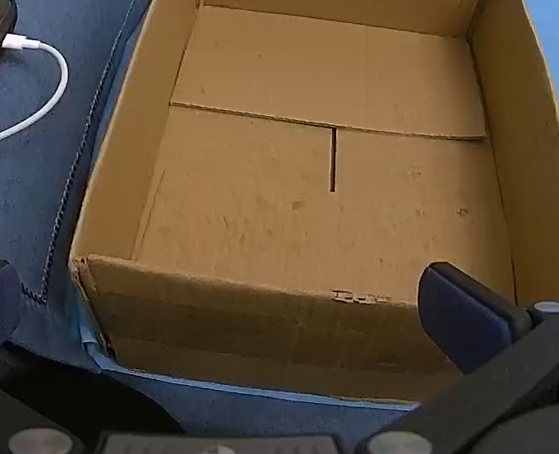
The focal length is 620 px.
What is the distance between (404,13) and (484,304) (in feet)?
1.542

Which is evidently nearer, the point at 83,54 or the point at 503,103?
the point at 83,54

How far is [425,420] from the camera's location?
0.234 ft

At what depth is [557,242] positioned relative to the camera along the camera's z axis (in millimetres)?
348

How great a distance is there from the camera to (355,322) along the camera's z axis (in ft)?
0.999

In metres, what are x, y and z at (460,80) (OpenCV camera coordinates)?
(0.162, -0.124, 0.513)

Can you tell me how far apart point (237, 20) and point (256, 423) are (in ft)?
1.145

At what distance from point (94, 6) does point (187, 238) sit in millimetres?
192

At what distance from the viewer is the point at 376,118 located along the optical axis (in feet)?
1.597

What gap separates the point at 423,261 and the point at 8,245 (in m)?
0.270

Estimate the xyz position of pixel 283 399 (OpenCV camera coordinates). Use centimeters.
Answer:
(0.4, 11.3, 39.0)

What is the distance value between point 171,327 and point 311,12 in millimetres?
339

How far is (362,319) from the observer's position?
30.2 cm

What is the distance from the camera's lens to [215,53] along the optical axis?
1.667 feet

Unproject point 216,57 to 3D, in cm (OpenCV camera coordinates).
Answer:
(-5.3, -14.4, 50.5)

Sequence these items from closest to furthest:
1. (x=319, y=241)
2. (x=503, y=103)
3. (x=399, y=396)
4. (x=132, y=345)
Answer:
1. (x=132, y=345)
2. (x=399, y=396)
3. (x=319, y=241)
4. (x=503, y=103)

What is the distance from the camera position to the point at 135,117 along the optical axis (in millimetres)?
377

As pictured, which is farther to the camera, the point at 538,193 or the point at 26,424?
the point at 538,193

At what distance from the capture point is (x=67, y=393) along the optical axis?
361 millimetres

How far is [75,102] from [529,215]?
318mm

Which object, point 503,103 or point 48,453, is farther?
point 503,103

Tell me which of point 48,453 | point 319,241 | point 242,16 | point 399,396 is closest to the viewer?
point 48,453

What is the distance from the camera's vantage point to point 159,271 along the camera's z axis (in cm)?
28.9
